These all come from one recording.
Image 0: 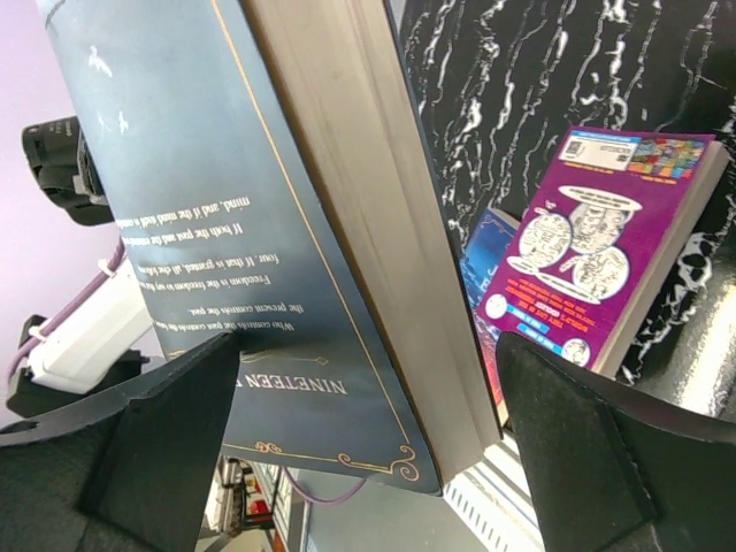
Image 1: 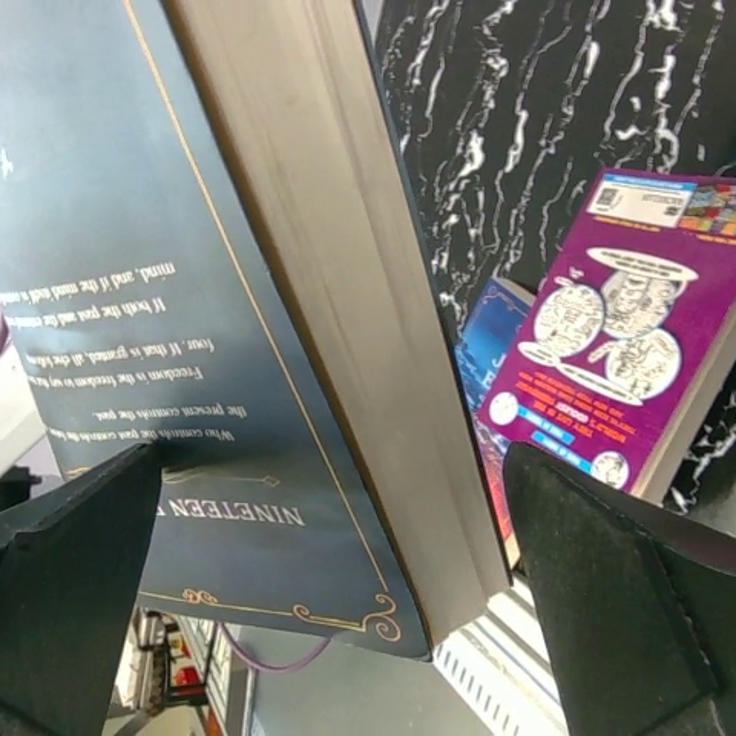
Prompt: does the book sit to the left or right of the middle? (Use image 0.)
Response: Right.

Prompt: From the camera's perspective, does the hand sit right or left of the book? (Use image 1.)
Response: Left.

